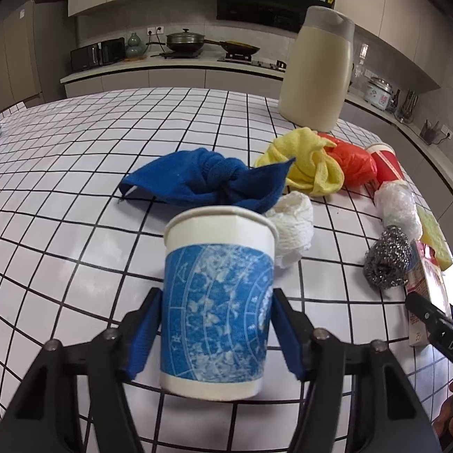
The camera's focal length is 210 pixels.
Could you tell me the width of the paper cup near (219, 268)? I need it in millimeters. around 52 mm
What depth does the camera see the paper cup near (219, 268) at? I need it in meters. around 0.091 m
